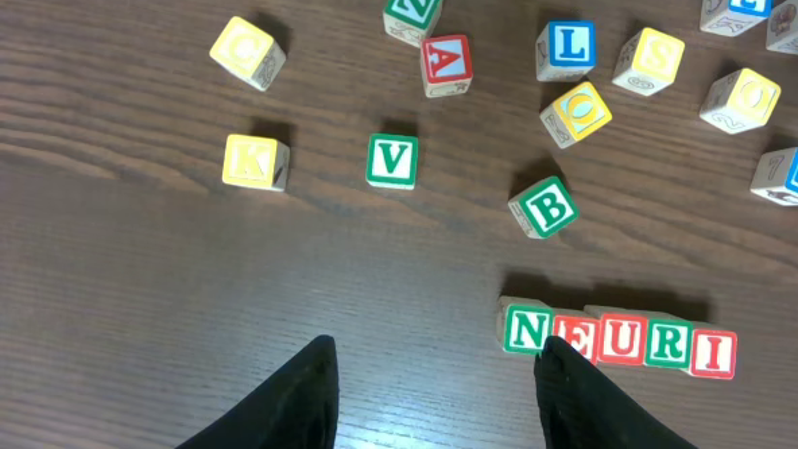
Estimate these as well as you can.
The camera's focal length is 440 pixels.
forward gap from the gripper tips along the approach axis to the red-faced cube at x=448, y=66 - 21.3 cm
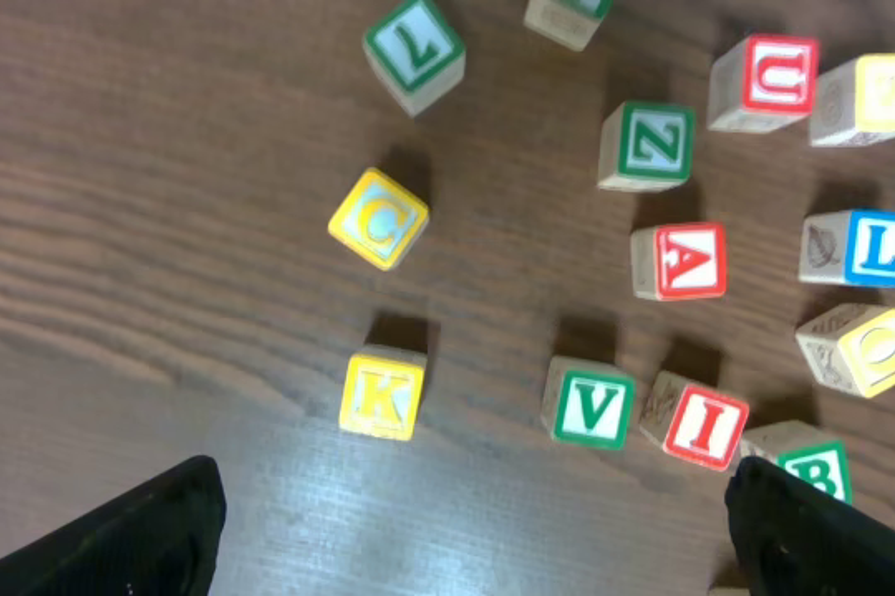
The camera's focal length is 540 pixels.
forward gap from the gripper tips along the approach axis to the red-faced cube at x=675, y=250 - 13.3 cm
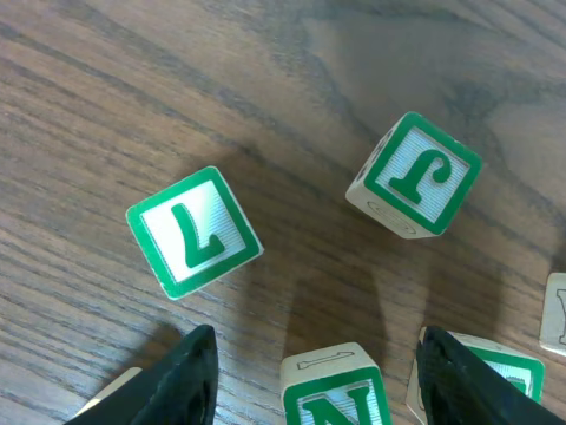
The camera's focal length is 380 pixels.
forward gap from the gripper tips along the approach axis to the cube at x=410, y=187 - 4.0 cm
